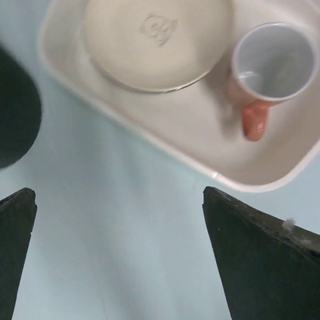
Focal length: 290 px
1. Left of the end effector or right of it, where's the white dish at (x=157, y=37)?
right
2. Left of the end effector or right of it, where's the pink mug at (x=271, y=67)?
right
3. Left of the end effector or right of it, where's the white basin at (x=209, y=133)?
right
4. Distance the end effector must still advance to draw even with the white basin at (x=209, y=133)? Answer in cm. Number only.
19.9
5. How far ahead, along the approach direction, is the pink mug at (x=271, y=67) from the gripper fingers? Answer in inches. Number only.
9.5
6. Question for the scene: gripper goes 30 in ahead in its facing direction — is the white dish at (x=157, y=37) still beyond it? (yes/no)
no
